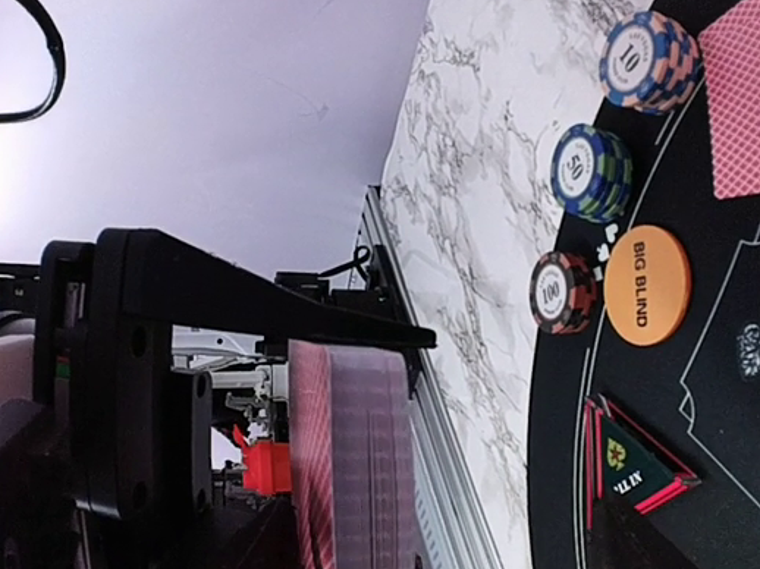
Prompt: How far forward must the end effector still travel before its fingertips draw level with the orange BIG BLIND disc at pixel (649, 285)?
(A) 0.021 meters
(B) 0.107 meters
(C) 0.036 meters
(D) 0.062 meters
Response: B

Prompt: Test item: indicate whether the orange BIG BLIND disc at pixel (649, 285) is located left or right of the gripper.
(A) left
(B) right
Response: B

